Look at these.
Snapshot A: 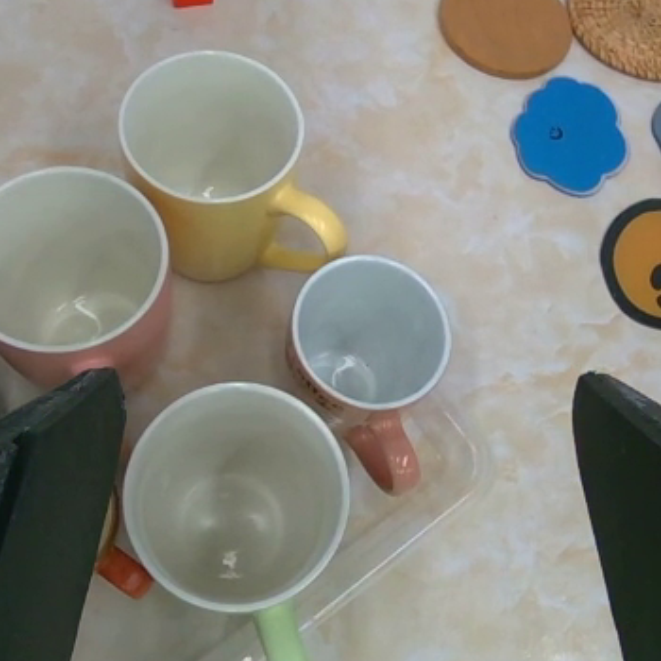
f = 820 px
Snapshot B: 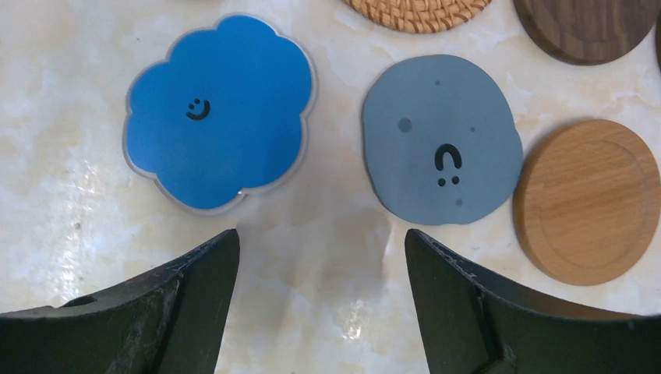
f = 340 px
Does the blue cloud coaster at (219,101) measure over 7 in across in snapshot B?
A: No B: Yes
A
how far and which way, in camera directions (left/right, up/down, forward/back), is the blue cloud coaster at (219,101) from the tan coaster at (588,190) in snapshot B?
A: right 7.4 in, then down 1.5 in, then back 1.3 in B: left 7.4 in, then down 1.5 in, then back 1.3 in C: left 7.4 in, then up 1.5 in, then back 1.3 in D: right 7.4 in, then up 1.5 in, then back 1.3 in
C
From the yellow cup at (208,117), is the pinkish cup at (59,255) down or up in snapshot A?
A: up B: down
B
